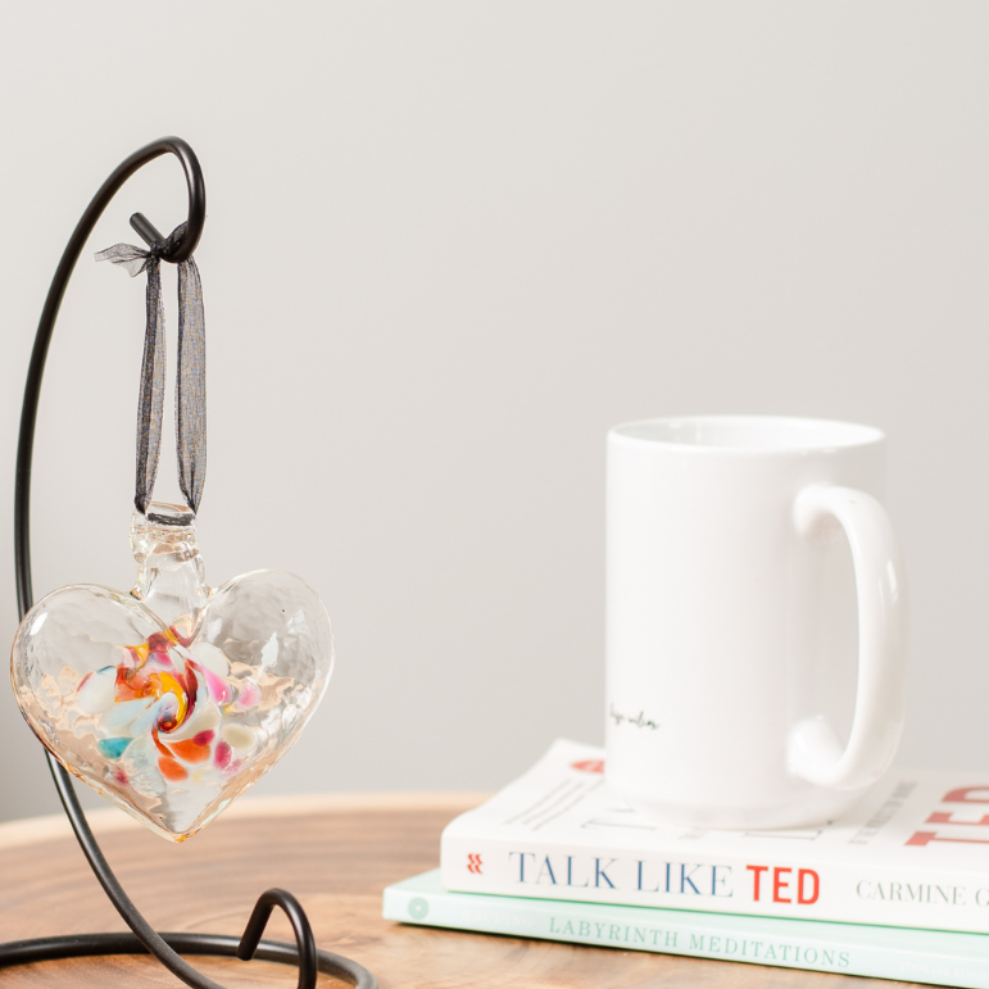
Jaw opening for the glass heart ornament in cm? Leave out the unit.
8.5

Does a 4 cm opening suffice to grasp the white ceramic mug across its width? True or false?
false

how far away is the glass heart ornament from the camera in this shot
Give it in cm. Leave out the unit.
65.4

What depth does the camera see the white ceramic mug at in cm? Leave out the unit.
75.6

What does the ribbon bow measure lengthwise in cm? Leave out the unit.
7.2

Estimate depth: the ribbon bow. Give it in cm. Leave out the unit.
66.0

